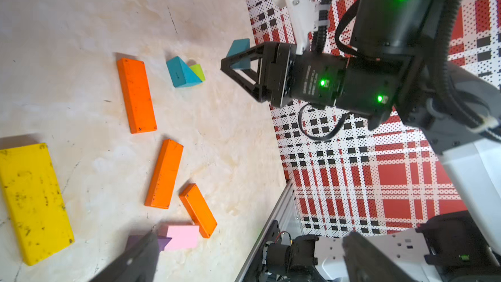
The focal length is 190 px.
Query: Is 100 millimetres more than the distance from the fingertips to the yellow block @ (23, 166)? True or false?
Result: false
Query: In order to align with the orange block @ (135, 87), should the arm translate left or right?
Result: left
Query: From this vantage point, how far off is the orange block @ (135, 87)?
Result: ~244 millimetres
